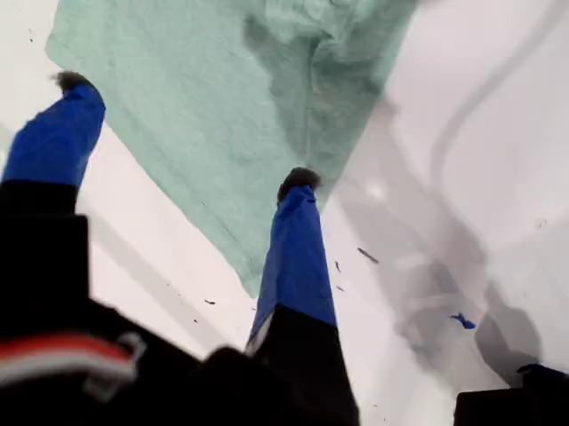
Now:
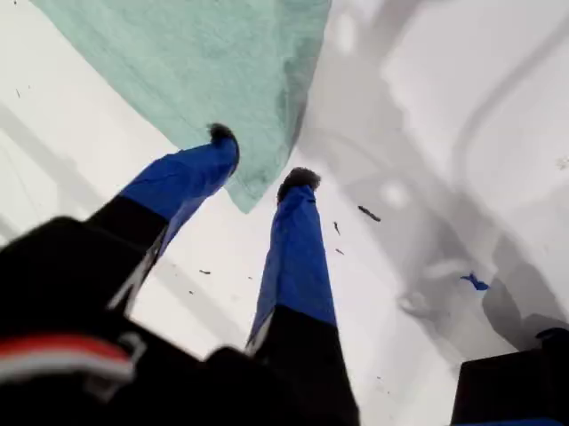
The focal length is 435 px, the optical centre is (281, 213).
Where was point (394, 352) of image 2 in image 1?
[391, 382]
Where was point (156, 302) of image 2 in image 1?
[161, 330]
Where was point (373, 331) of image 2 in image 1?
[372, 361]
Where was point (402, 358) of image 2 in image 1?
[398, 388]
